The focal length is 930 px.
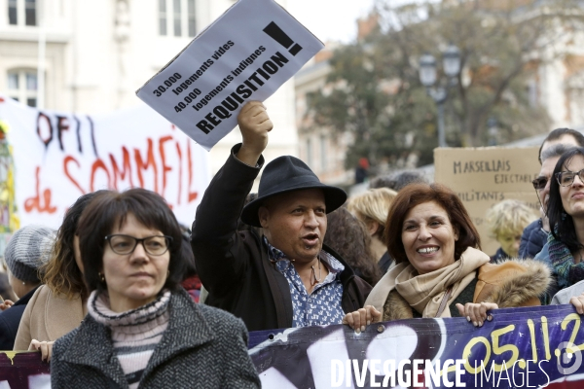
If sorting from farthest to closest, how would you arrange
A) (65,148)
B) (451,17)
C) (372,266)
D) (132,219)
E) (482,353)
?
1. (451,17)
2. (65,148)
3. (372,266)
4. (482,353)
5. (132,219)

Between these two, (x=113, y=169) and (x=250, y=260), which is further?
(x=113, y=169)

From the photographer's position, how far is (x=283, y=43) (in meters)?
3.68

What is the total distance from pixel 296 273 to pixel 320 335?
0.96ft

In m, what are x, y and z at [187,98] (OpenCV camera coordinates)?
(-0.42, -0.39, 3.73)

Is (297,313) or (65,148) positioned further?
(65,148)

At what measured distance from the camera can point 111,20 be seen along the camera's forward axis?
103ft

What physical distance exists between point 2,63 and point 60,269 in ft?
91.4

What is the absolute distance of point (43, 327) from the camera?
375 centimetres

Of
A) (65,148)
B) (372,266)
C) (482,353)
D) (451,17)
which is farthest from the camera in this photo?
(451,17)

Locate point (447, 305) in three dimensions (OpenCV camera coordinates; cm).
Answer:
(63, 45, 376)

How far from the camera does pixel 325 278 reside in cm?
387

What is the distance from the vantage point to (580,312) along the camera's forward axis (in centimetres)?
367

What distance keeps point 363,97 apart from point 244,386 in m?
36.9

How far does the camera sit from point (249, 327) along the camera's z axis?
3676mm

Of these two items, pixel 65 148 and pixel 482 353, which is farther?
pixel 65 148

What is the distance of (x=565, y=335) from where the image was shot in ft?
12.1

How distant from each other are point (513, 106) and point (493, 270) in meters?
34.8

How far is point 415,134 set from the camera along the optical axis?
38062 mm

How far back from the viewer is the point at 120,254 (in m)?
2.72

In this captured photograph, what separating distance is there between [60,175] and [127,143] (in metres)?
0.71

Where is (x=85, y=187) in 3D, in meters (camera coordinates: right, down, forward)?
(-1.88, -0.07, 8.43)

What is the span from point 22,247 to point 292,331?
1483mm
